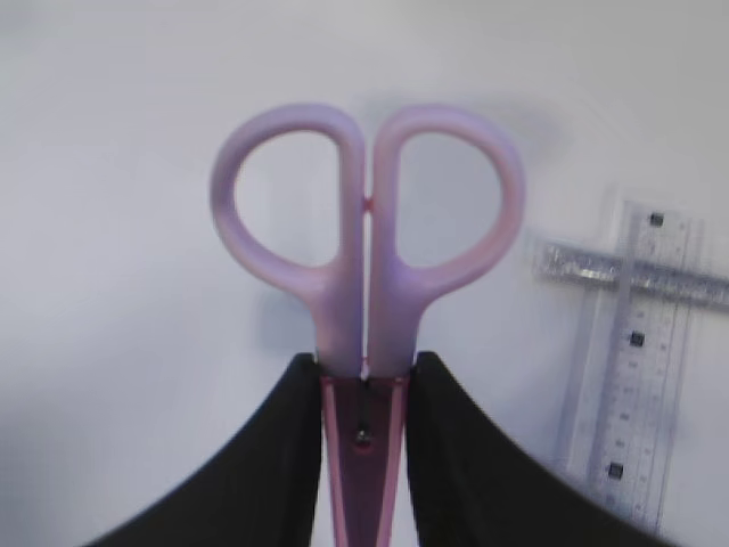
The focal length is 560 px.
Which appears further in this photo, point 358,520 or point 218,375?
point 218,375

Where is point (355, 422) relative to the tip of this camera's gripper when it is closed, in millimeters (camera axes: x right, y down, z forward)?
(-1, 12, 1)

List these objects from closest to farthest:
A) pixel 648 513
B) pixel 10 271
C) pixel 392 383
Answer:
pixel 392 383 < pixel 648 513 < pixel 10 271

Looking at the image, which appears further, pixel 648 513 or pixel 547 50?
pixel 547 50

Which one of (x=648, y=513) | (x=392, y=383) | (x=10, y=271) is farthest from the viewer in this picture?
(x=10, y=271)

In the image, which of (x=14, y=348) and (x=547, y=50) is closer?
(x=14, y=348)

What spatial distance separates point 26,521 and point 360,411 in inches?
7.56

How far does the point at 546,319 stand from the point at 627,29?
0.146 metres

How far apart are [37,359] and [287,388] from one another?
19.6 cm

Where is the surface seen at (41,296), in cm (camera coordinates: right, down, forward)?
(-14.5, 2.0, 25.1)

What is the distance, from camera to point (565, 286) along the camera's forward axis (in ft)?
0.809

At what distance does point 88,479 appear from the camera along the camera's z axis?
0.234 m

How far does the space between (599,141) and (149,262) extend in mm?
213

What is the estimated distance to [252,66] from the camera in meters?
0.271

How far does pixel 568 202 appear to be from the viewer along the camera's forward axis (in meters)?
0.254

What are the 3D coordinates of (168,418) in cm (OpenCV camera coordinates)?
(-8.4, 7.1, 23.9)

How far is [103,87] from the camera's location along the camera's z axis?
0.889ft

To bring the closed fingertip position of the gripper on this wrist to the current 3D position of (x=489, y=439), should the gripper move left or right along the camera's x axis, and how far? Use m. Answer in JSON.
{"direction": "right", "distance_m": 0.019}

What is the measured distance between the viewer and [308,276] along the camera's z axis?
10.9 cm

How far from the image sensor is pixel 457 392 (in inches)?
3.86

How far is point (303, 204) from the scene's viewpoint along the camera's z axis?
0.257 meters

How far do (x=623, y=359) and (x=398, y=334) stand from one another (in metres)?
0.166

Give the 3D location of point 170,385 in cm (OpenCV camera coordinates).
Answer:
(-8.5, 5.8, 24.2)

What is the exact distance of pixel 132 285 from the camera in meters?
0.251

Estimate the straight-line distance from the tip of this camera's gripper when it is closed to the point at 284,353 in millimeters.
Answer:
129

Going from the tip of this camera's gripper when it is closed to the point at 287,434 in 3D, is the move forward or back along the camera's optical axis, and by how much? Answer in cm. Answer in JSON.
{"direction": "back", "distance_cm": 3.6}
